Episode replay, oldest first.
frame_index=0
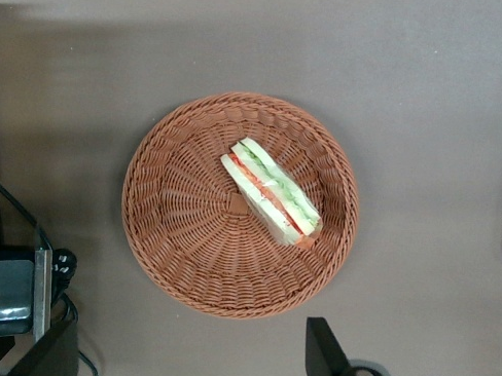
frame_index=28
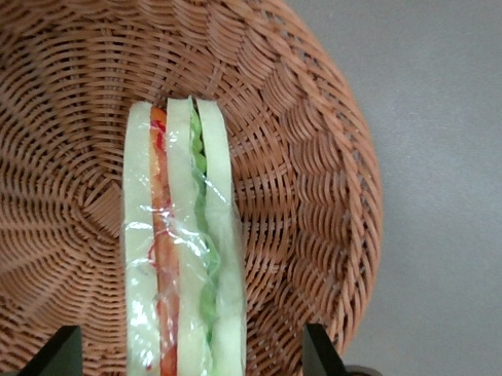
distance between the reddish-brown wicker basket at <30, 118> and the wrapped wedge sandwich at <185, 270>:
14.2 cm
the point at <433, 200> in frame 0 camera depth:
54.3 cm
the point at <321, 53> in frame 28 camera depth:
17.9 cm
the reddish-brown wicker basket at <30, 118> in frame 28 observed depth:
22.5 cm
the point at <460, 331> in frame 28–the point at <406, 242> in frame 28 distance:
7.7 cm
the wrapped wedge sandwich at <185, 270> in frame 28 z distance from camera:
15.5 cm
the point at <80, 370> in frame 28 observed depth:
14.5 cm
